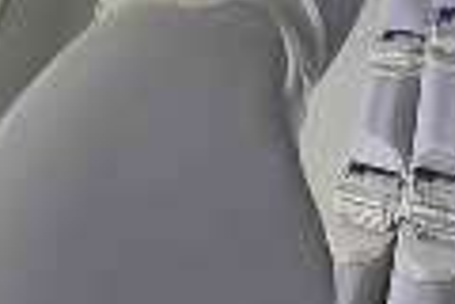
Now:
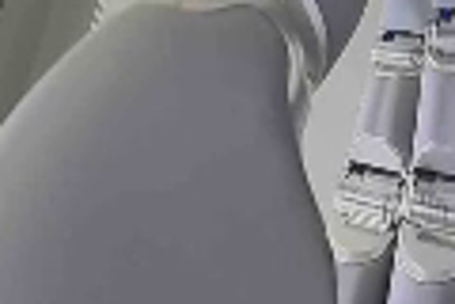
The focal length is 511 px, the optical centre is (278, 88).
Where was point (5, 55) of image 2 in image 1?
[12, 50]
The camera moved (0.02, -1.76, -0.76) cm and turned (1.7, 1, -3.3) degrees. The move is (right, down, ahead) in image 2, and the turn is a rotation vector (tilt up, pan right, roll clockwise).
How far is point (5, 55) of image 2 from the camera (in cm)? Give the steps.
Same point in image 1: (12, 50)
Lens distortion: too large to triangulate
Depth by eye ≈ 154.6 cm
